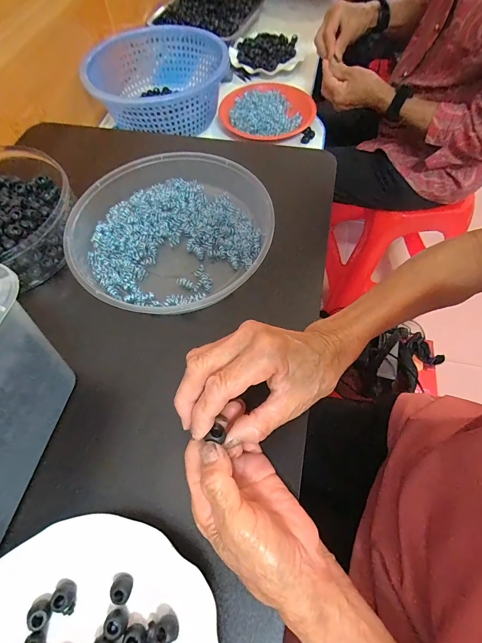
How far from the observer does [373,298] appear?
0.29 metres

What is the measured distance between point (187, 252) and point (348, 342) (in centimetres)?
21.8

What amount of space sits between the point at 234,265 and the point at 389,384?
2.160 feet

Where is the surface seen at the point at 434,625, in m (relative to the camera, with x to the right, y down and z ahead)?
(0.153, 0.241, 0.247)

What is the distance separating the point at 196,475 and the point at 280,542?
0.228ft

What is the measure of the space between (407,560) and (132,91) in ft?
3.14

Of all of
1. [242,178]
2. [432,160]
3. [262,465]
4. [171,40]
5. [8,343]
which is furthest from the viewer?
[171,40]

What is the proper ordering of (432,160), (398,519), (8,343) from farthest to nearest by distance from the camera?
(432,160) > (398,519) > (8,343)

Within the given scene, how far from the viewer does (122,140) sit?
519 millimetres

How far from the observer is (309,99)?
26.15 inches

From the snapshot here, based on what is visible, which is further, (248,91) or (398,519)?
(248,91)

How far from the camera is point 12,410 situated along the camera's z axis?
0.22m

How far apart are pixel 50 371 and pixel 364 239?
0.87 m

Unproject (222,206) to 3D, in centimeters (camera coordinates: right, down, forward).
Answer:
(-2.3, -14.7, 39.6)

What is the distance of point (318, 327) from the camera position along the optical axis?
268 mm

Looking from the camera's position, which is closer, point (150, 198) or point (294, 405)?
point (294, 405)

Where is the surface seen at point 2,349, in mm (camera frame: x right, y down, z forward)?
(-160, 19, 208)

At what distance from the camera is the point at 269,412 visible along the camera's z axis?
22.1cm

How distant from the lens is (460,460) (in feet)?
0.94

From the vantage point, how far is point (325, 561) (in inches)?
8.43

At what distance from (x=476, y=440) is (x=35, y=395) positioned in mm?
381

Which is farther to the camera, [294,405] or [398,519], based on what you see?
[398,519]

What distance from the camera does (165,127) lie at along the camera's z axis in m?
0.60
